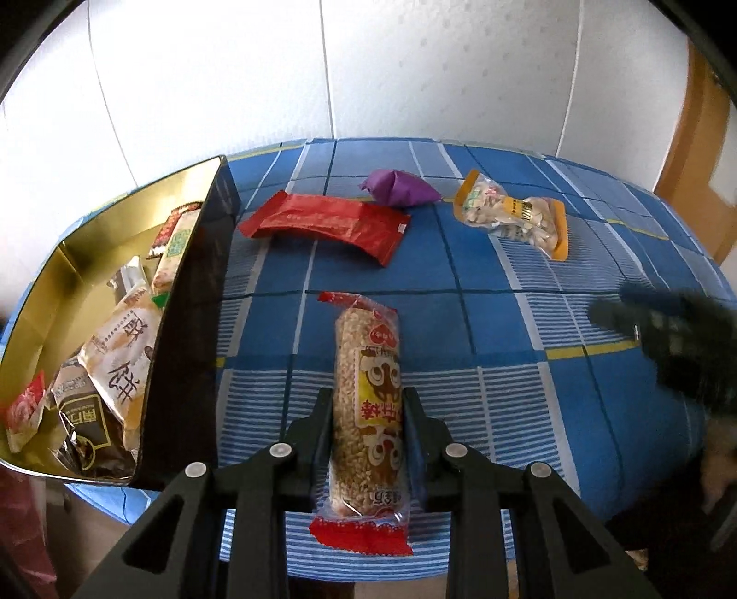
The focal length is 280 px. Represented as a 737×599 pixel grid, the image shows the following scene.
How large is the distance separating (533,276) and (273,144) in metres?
0.38

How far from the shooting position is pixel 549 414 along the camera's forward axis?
0.386ft

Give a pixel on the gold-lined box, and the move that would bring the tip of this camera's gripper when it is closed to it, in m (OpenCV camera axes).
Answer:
(184, 368), offset (-0.080, -0.014, -0.025)

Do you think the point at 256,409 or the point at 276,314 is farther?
the point at 276,314

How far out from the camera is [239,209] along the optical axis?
9.41 inches

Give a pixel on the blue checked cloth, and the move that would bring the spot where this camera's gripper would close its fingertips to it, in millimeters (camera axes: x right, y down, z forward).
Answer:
(506, 331), offset (81, -29, 17)

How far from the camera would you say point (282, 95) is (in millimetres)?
297

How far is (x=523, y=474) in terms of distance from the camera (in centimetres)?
6.2

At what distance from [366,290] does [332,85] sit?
34.1cm

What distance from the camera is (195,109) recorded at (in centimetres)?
28.5

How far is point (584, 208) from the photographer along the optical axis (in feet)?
0.77

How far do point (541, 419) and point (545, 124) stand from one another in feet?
1.57

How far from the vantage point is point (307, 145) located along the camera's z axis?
0.32 metres

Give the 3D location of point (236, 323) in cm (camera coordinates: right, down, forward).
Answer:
(-7.8, 0.1, 15.8)

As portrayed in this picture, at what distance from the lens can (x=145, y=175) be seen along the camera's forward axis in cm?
35.1

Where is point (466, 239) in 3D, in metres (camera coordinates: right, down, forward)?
(0.075, -0.061, 0.195)

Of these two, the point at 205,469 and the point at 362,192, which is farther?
the point at 362,192

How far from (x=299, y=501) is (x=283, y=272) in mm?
147

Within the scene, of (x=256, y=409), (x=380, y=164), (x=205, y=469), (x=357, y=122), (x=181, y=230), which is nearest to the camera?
(x=205, y=469)
